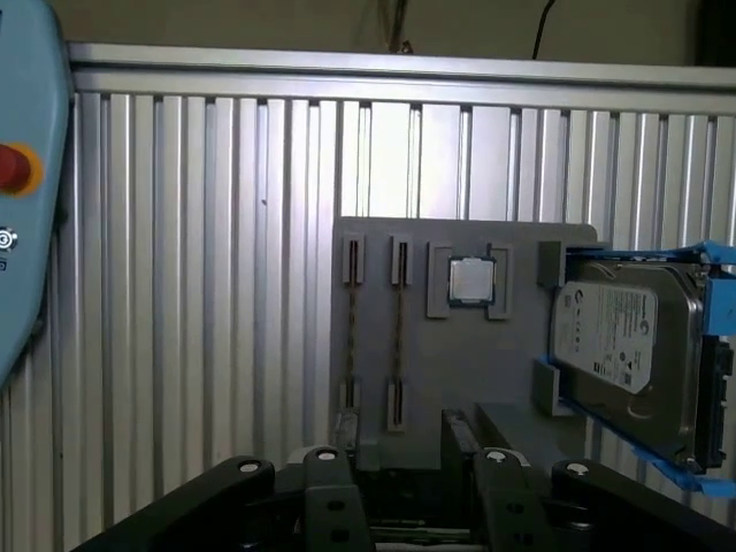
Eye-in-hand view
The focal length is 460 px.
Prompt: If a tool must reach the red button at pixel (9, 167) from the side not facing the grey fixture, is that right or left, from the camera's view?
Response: left

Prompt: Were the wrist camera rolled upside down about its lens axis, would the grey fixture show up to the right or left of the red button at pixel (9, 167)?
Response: left

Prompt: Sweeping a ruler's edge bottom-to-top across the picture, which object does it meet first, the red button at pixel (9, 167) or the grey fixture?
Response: the grey fixture

